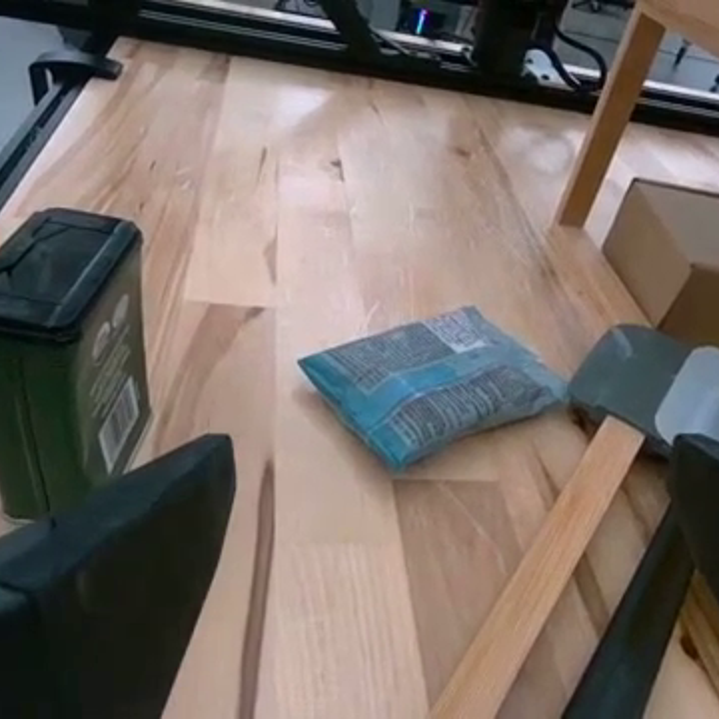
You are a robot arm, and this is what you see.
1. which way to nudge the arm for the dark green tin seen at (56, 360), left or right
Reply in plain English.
The dark green tin seen at (56, 360) is positioned to the gripper's left.
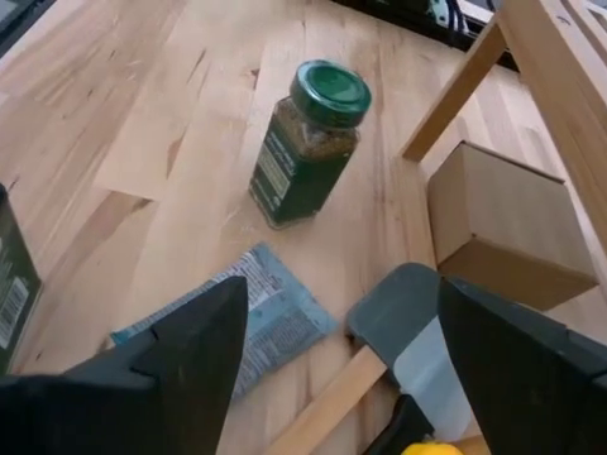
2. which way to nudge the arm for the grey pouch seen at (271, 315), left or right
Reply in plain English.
The grey pouch seen at (271, 315) is positioned to the gripper's left.
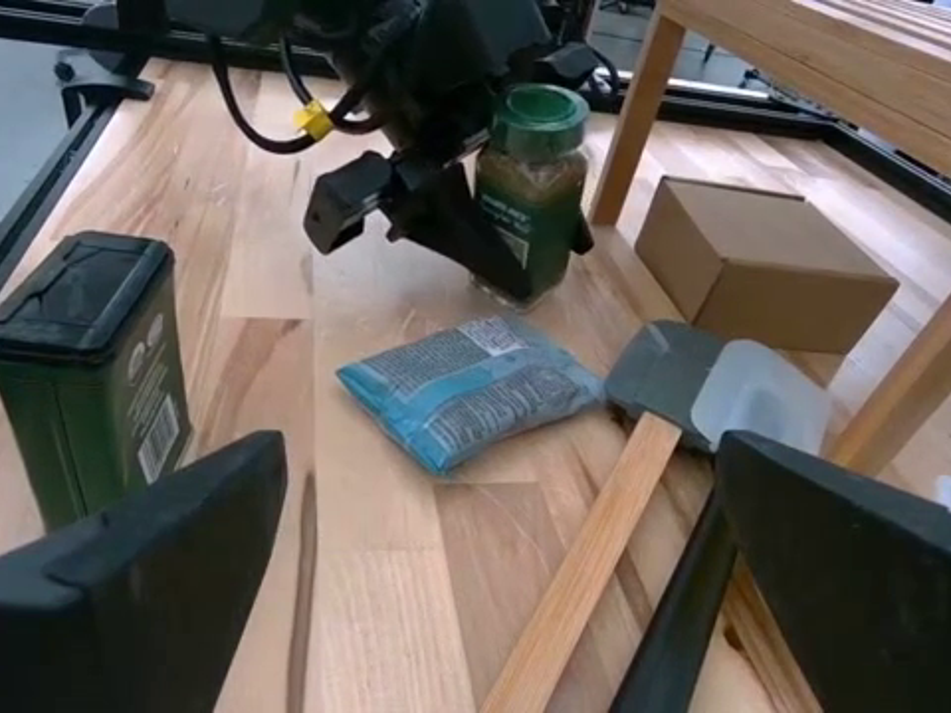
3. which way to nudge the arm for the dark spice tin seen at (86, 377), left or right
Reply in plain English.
The dark spice tin seen at (86, 377) is positioned to the gripper's left.
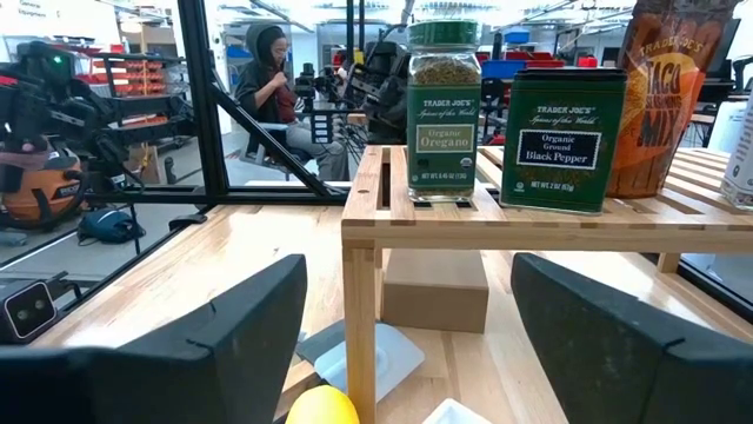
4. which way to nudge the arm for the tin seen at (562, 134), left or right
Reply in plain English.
The tin seen at (562, 134) is positioned to the gripper's right.
